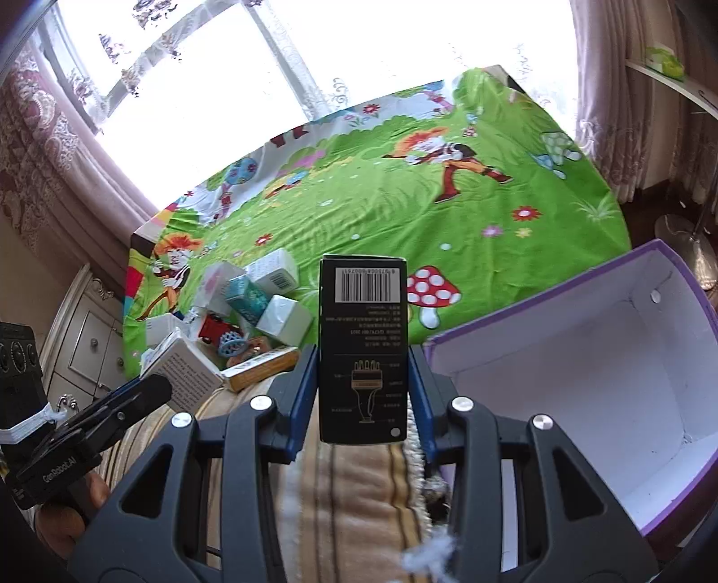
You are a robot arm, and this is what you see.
Relative to the white cube at (285, 320), the green cartoon cloth at (460, 179) is on the right in the image.
versus the black box at (362, 296), the green cartoon cloth at (460, 179) in camera depth: farther
In terms of distance from the viewer, the white cube at (285, 320) is, compared with the striped plush cushion at (350, 506), farther.
In this shot, the vertical image direction of the striped plush cushion at (350, 506) with respect to the white cube at (285, 320) is down.
Sliding the striped plush cushion at (350, 506) over to the black box at (362, 296) would move it in the image in this vertical direction: up.
The striped plush cushion at (350, 506) sits, compared with the green cartoon cloth at (460, 179), to the left in the photo.
